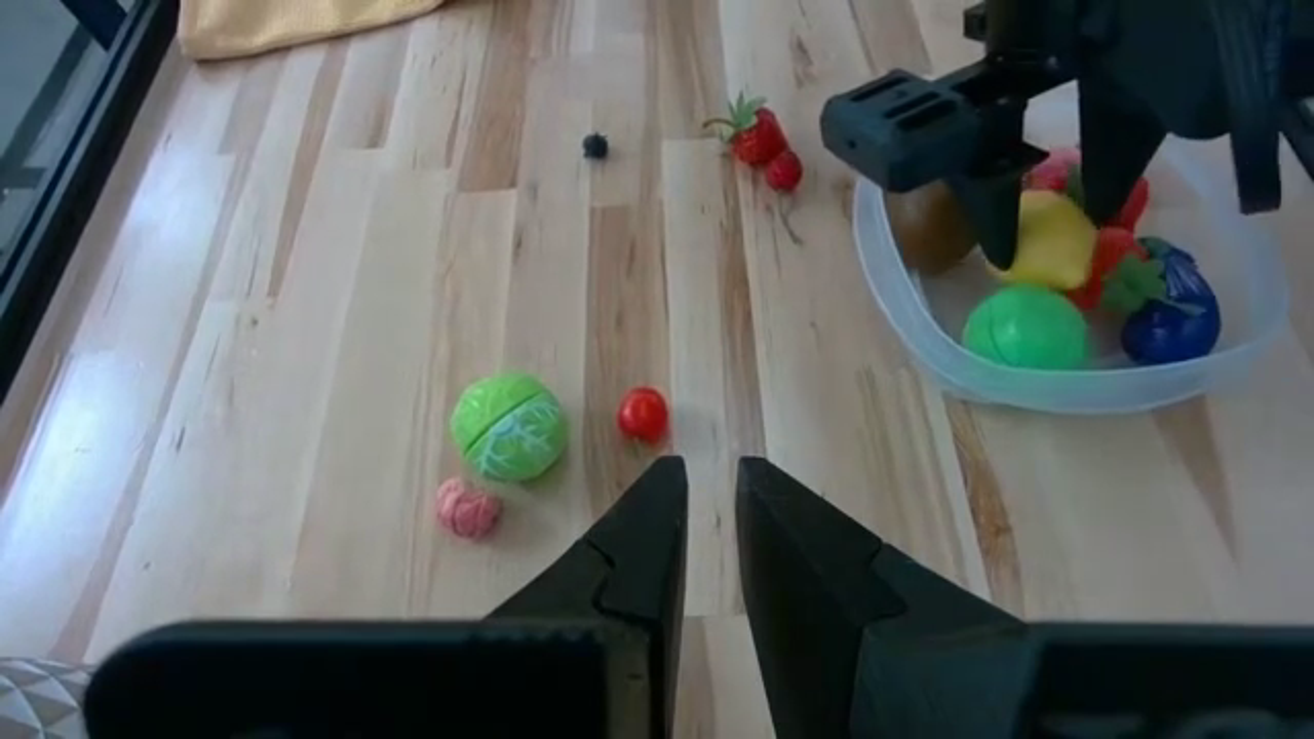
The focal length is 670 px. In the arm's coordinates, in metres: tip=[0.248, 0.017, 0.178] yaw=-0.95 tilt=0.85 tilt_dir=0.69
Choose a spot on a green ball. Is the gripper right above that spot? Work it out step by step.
Green ball: pixel (506, 428)
Going straight down, the gripper lands at: (725, 639)
Error right in the picture ≈ -0.088 m
Error up in the picture ≈ 0.079 m
Picture right, in the arm's axes = (cos(yaw), sin(yaw)) = (cos(-0.95), sin(-0.95)) = (0.582, -0.813)
Picture up, in the arm's axes = (-sin(yaw), cos(yaw)) = (0.813, 0.582)
Move = error right * picture right + error up * picture up = -0.088 * (0.582, -0.813) + 0.079 * (0.813, 0.582) = (0.013, 0.118) m
Target = tip + move = (0.248, 0.017) + (0.013, 0.118) = (0.261, 0.135) m
Length of the move = sqrt(0.013^2 + 0.118^2) = 0.119 m
Lined up (within 0.02 m)? 0.119 >= 0.02, so no
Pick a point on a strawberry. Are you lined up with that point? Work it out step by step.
Strawberry: pixel (760, 140)
Going straight down, the gripper lands at: (725, 639)
Error right in the picture ≈ 0.032 m
Error up in the picture ≈ 0.258 m
Picture right, in the arm's axes = (cos(yaw), sin(yaw)) = (cos(-0.95), sin(-0.95)) = (0.582, -0.813)
Picture up, in the arm's axes = (-sin(yaw), cos(yaw)) = (0.813, 0.582)
Move = error right * picture right + error up * picture up = 0.032 * (0.582, -0.813) + 0.258 * (0.813, 0.582) = (0.228, 0.124) m
Target = tip + move = (0.248, 0.017) + (0.228, 0.124) = (0.476, 0.141) m
Length of the move = sqrt(0.228^2 + 0.124^2) = 0.260 m
Lined up (within 0.02 m)? 0.260 >= 0.02, so no
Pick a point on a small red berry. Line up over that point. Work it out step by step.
Small red berry: pixel (641, 413)
Going straight down, the gripper lands at: (725, 639)
Error right in the picture ≈ -0.034 m
Error up in the picture ≈ 0.094 m
Picture right, in the arm's axes = (cos(yaw), sin(yaw)) = (cos(-0.95), sin(-0.95)) = (0.582, -0.813)
Picture up, in the arm's axes = (-sin(yaw), cos(yaw)) = (0.813, 0.582)
Move = error right * picture right + error up * picture up = -0.034 * (0.582, -0.813) + 0.094 * (0.813, 0.582) = (0.057, 0.082) m
Target = tip + move = (0.248, 0.017) + (0.057, 0.082) = (0.305, 0.099) m
Length of the move = sqrt(0.057^2 + 0.082^2) = 0.100 m
Lined up before moving (within 0.02 m)? 0.100 >= 0.02, so no
